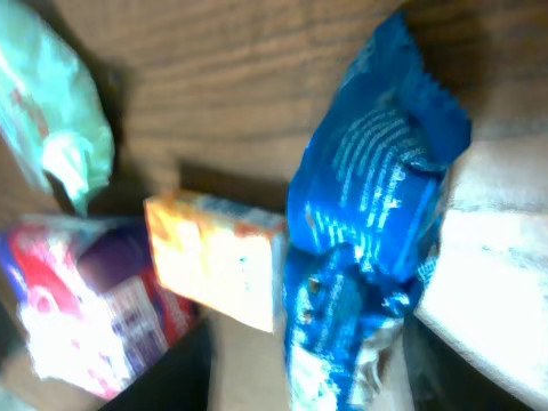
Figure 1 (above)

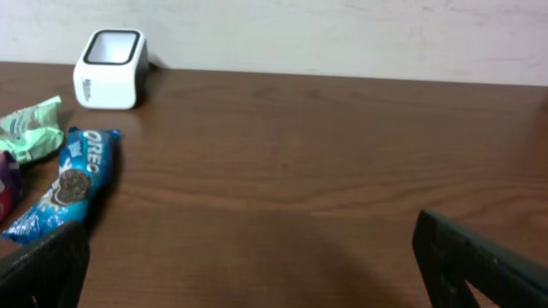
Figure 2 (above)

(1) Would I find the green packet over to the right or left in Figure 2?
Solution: Left.
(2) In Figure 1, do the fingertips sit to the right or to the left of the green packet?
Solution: Right.
